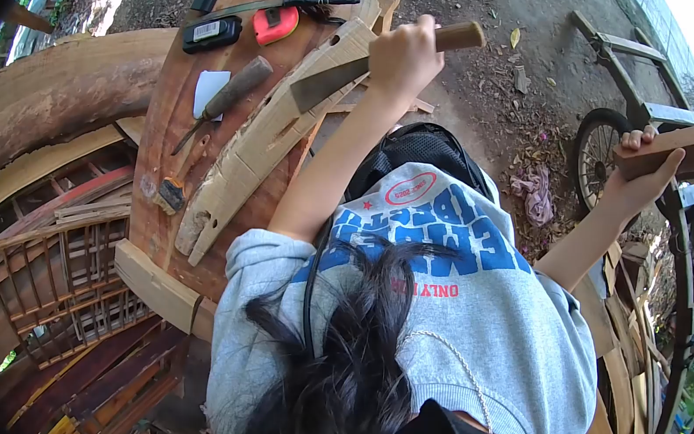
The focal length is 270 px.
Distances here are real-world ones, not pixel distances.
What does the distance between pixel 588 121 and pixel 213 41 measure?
150.5cm

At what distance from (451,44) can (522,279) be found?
23.9cm

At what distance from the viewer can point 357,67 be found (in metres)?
0.29

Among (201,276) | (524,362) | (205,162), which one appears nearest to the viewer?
(524,362)

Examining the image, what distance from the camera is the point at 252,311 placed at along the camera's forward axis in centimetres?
17.9

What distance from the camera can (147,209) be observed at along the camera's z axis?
43.7 centimetres

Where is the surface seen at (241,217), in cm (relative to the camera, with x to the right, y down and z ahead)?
(-17.8, 0.1, 42.9)

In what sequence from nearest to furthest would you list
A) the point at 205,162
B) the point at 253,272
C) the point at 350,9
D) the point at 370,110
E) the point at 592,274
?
1. the point at 253,272
2. the point at 370,110
3. the point at 350,9
4. the point at 205,162
5. the point at 592,274

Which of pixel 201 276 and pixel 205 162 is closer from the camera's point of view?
pixel 205 162

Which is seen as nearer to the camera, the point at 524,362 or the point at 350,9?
the point at 524,362

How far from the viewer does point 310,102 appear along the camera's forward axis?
33.2cm

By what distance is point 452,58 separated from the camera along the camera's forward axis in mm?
1058

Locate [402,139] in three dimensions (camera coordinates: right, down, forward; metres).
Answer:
(0.080, -0.113, 0.374)

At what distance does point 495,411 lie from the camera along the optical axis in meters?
0.13

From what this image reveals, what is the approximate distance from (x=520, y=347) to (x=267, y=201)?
386 mm

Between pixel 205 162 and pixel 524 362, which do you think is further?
pixel 205 162

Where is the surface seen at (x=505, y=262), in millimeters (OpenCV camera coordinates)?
(135, 38, 198)

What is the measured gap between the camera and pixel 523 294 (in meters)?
0.18

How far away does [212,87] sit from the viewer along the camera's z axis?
34.9 centimetres

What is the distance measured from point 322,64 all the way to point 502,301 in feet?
1.14

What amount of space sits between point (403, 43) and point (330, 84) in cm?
11.8

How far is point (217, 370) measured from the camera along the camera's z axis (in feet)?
0.56

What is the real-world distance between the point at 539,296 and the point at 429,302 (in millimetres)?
102
